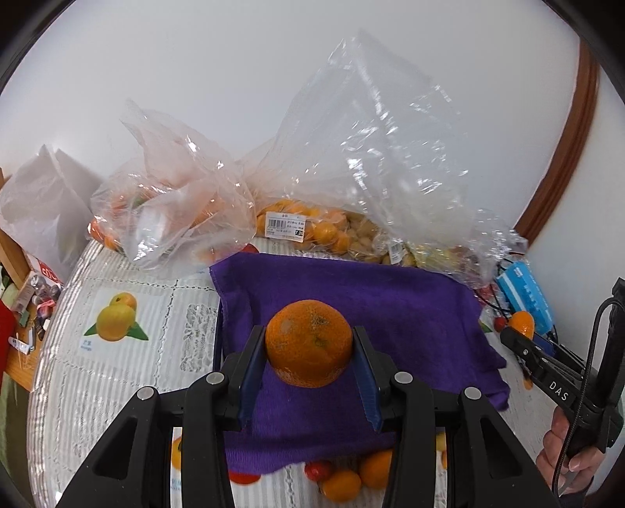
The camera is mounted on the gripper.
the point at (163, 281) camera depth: 25.0 cm
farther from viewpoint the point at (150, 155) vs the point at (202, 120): the point at (202, 120)
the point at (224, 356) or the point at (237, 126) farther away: the point at (237, 126)
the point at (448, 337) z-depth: 28.1 cm
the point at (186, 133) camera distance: 16.8 cm
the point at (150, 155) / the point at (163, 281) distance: 14.6 cm
